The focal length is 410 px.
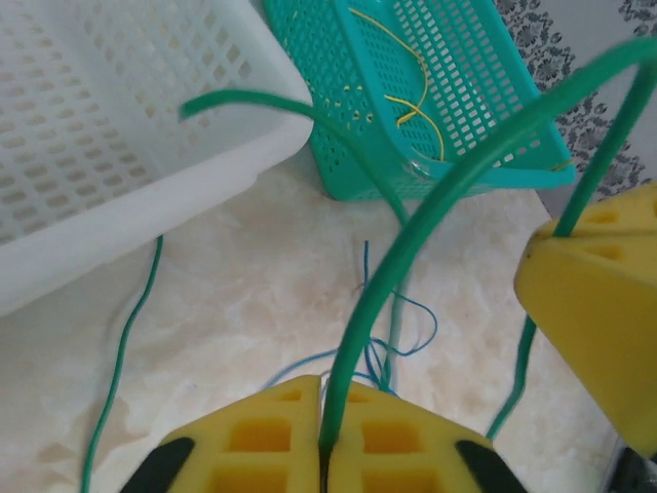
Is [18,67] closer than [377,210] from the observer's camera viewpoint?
Yes

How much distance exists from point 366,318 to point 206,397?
0.636ft

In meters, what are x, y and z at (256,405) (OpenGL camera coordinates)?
(-0.012, -0.029, -0.076)

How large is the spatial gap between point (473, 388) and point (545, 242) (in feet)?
0.976

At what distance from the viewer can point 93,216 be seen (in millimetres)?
123

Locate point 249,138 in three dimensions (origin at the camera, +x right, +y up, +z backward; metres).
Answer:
(-0.036, 0.055, -0.200)

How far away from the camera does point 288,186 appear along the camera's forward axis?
12.35 inches

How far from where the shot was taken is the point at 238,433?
70mm

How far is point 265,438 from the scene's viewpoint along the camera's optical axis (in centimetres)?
7.3

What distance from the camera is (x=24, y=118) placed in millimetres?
217

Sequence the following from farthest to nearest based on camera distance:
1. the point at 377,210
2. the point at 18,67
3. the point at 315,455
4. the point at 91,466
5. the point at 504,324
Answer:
the point at 504,324 > the point at 377,210 > the point at 18,67 > the point at 91,466 > the point at 315,455

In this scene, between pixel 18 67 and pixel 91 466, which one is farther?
pixel 18 67

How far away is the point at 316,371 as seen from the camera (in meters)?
0.265

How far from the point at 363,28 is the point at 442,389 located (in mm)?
398

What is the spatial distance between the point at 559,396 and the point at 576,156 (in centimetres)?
36.2

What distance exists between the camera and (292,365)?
0.257 m

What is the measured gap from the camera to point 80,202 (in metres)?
0.218

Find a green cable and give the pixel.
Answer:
[349, 359]
